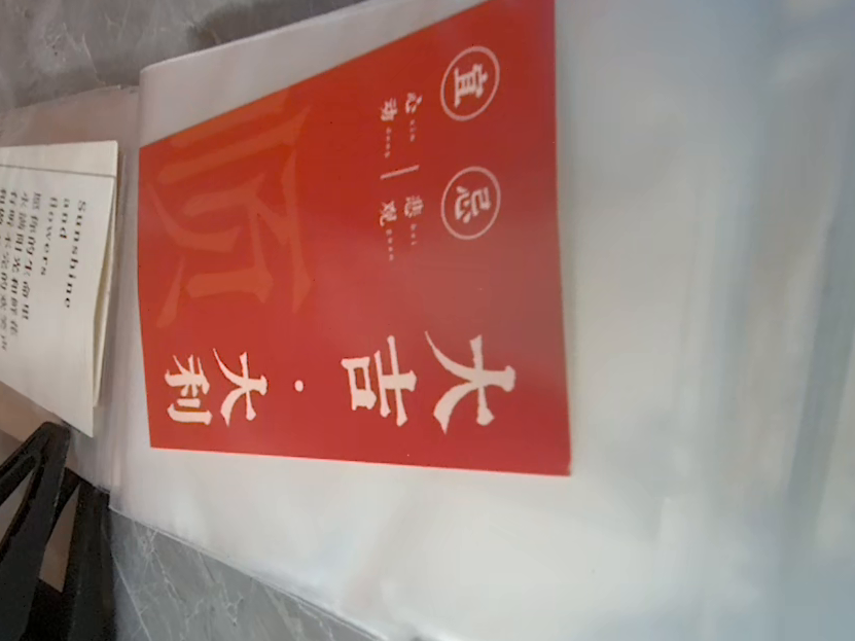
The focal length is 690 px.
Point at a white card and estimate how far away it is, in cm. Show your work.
Position in the image: (38, 189)
Endpoints: (25, 395), (45, 145)
Apparent size = √((45 - 25)² + (395 - 145)²) = 251 px
Physical size ≈ 10.7 cm
Depth = focal length · physical size / apparent size = 690 · 10.7 / 251 = 29.4 cm
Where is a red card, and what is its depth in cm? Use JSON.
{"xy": [347, 215], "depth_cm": 17.6}
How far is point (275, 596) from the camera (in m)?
0.225
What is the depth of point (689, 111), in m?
0.124
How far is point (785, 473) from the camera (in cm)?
11.8
